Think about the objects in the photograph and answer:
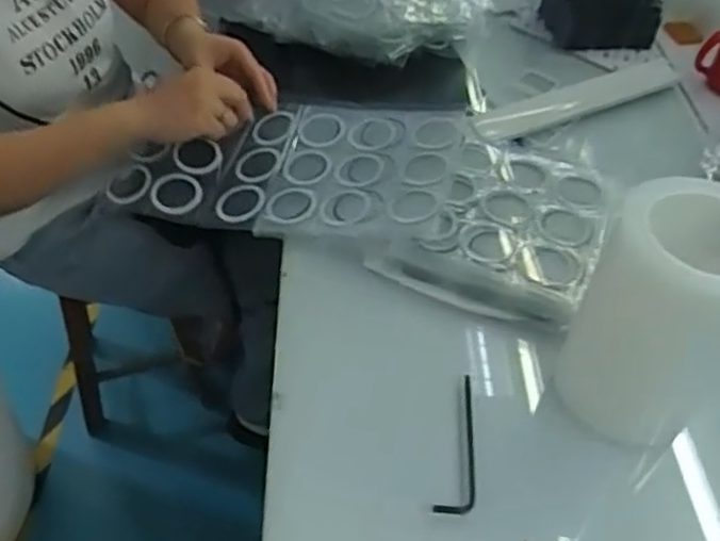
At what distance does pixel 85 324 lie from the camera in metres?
1.518

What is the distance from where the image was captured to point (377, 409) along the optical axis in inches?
27.68

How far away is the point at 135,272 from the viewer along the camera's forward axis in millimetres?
986

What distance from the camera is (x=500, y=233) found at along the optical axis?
2.197 feet

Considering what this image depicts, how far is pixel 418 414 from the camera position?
0.700 m

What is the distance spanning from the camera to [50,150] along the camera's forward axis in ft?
2.453

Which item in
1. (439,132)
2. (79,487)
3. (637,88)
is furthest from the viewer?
(79,487)

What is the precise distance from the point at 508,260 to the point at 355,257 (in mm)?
142

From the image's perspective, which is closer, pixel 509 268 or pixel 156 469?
pixel 509 268

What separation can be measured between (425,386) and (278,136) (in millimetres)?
315

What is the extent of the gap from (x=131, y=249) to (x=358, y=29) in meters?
0.414

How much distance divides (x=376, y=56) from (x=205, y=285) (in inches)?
15.20

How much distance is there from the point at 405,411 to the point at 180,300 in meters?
0.455

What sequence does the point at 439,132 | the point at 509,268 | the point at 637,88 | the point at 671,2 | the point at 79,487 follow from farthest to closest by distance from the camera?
the point at 79,487 > the point at 671,2 > the point at 637,88 > the point at 439,132 > the point at 509,268

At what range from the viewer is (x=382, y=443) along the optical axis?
2.333ft

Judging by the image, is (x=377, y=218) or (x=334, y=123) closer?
(x=377, y=218)

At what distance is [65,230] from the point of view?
0.954 metres

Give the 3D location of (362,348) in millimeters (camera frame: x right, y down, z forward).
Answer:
(3, 75, 687)

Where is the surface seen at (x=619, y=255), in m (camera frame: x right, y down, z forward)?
(0.191, -0.011, 0.525)

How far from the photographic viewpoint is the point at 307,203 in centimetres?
71.8

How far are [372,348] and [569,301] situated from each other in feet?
0.618

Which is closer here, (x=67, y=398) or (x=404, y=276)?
(x=404, y=276)

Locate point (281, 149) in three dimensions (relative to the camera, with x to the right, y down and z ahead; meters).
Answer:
(-0.085, -0.131, 0.774)
